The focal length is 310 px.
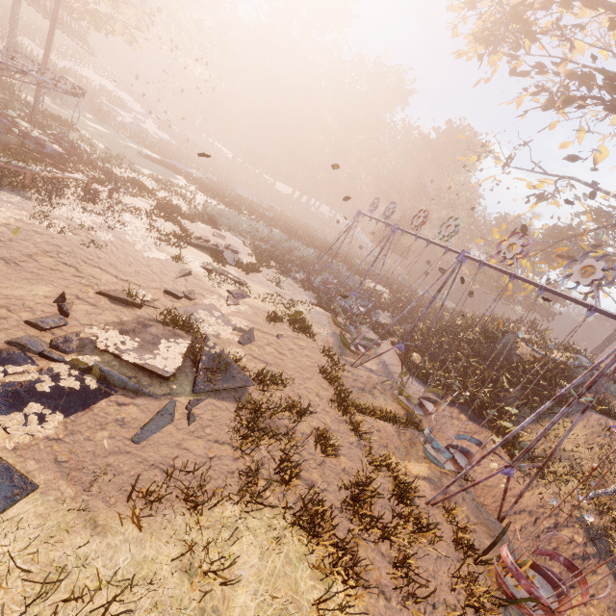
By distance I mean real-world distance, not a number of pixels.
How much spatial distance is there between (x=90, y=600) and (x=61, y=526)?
43.1 inches

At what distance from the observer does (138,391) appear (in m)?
6.36

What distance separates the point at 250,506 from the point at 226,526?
686mm

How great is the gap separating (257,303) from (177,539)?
10335mm

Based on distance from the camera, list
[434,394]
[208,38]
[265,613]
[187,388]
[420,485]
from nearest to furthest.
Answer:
[265,613] → [187,388] → [420,485] → [434,394] → [208,38]

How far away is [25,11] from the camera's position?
51656 mm

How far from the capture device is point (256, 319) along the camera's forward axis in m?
12.5

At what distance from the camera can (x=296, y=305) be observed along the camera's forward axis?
16.2m

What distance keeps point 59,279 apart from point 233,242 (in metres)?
14.3

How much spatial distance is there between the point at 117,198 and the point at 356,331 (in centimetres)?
1454

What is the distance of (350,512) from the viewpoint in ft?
21.0

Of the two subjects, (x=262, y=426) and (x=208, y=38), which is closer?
(x=262, y=426)

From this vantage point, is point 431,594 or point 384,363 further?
point 384,363

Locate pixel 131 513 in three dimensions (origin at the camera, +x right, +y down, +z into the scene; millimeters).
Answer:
(-2556, 2974, 4457)

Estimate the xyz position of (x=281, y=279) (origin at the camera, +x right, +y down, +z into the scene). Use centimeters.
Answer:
(-171, -183, 1988)

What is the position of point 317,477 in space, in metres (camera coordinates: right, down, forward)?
(0.20, 3.73, 6.77)

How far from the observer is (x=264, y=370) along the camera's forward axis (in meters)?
9.48

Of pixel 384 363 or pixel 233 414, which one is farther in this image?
pixel 384 363

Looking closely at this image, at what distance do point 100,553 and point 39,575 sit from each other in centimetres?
59

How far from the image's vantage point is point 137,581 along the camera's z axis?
12.6ft

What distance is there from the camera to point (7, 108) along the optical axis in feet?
63.0

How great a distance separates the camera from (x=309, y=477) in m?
6.66

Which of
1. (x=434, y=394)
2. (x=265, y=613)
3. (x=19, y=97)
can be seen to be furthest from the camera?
(x=19, y=97)
